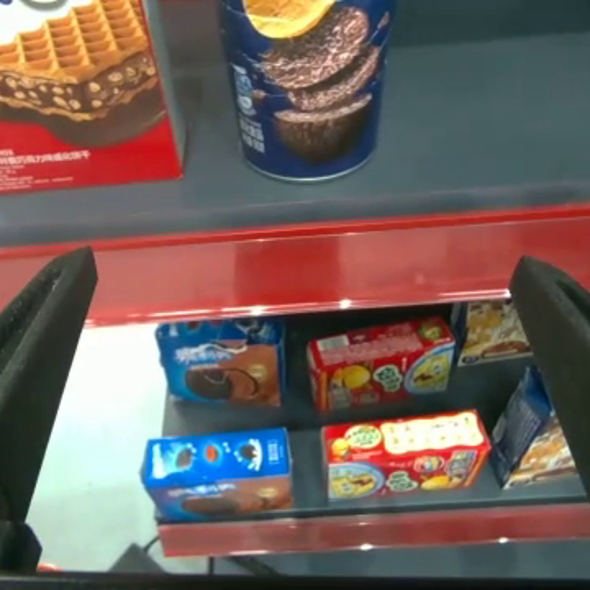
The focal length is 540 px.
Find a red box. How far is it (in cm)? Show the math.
Pixel: (418, 453)
Opposite edges: (326, 463), (489, 446)
Span in pixels = sqrt((489 - 326)**2 + (463 - 446)**2) = 164 px
True span ~ 14.2 cm
Distance = focal length * true span / span in pixels = 540 * 14.2 / 164 = 46.8 cm
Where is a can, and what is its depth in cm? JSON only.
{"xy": [305, 46], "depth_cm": 19.4}
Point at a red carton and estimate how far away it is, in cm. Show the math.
Pixel: (382, 363)
Opposite edges: (311, 376), (452, 352)
Span in pixels = sqrt((452 - 311)**2 + (376 - 352)**2) = 143 px
True span ~ 14.4 cm
Distance = focal length * true span / span in pixels = 540 * 14.4 / 143 = 54.4 cm
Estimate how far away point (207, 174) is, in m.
0.242
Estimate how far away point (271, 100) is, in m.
0.210
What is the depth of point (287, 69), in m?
0.200
